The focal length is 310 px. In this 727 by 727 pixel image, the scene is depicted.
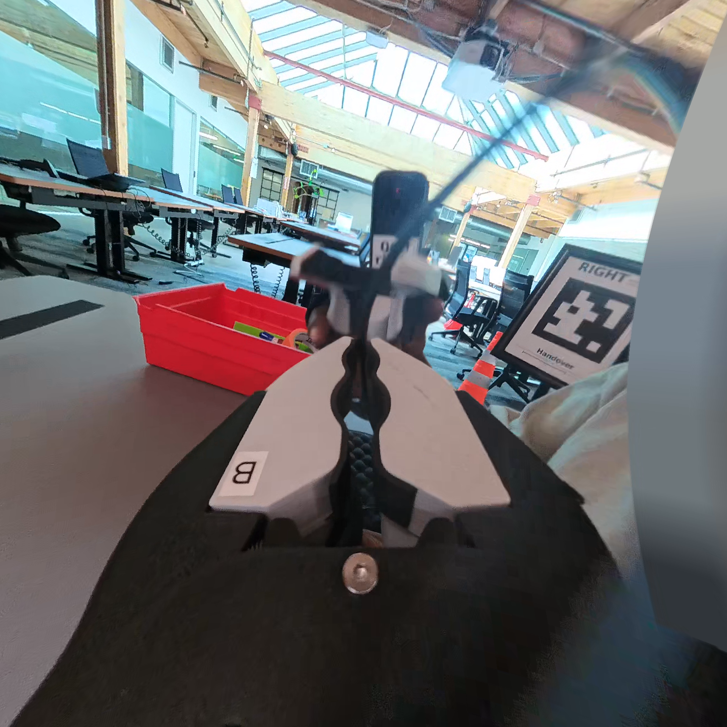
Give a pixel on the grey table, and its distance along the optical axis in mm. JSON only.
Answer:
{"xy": [78, 413], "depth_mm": 341}

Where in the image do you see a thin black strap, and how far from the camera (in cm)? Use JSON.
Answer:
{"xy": [438, 202], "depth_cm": 20.9}

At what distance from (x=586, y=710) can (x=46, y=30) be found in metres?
6.751

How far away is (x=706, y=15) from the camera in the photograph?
2.560 meters

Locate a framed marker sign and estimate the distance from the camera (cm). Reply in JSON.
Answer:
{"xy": [582, 314], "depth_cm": 67.8}

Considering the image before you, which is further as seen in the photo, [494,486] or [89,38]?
[89,38]

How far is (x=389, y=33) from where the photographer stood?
10.444ft

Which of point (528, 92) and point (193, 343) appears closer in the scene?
point (193, 343)

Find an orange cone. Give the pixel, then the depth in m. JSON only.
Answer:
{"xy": [482, 370], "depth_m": 1.526}

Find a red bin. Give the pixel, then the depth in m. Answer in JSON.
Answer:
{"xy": [204, 334], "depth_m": 0.418}

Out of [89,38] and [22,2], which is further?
[89,38]

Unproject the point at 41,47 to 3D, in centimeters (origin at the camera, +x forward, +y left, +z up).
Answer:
(370.7, 391.3, 384.0)

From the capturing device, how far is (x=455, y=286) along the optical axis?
3.680 metres

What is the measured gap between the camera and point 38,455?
0.283m

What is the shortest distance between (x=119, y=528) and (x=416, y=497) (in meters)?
0.291

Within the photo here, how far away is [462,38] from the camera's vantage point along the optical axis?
3.106 metres

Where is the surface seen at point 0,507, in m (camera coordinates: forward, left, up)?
(0.235, 0.281, -0.111)

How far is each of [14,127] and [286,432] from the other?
6.205 m

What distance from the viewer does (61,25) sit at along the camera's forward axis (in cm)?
383.5

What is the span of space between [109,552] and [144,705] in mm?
269

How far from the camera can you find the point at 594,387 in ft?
1.147

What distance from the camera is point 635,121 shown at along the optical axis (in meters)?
3.471
